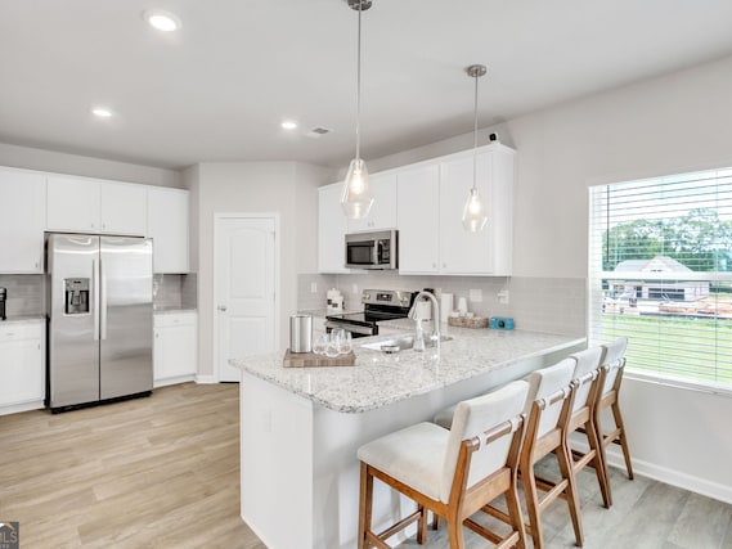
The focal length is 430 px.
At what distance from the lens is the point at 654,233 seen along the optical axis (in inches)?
114

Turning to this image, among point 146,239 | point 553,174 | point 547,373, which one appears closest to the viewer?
point 547,373

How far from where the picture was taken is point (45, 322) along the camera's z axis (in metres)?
3.95

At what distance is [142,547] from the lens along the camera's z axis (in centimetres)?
205

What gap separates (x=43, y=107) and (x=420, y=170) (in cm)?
302

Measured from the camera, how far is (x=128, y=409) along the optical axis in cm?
402

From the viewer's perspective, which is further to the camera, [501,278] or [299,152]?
[299,152]

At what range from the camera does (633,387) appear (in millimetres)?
2970

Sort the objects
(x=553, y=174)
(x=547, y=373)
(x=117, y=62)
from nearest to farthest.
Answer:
1. (x=547, y=373)
2. (x=117, y=62)
3. (x=553, y=174)

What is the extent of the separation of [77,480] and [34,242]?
248cm

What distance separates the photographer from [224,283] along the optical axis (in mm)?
4843

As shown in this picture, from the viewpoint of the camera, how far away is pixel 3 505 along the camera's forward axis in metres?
2.35

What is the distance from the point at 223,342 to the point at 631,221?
13.3ft

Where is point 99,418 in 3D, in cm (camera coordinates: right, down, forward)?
(-240, 130, 377)

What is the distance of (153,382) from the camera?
4.58m

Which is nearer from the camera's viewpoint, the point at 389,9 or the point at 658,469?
the point at 389,9

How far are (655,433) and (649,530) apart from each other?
0.77 meters

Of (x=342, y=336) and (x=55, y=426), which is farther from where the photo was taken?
(x=55, y=426)

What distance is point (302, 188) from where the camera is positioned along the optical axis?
4.90 metres

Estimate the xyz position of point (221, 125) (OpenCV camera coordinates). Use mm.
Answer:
(-1237, -1278, 3619)

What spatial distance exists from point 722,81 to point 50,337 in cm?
544

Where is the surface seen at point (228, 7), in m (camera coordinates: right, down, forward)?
(-0.66, -1.28, 2.02)

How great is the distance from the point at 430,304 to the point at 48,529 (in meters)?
3.09
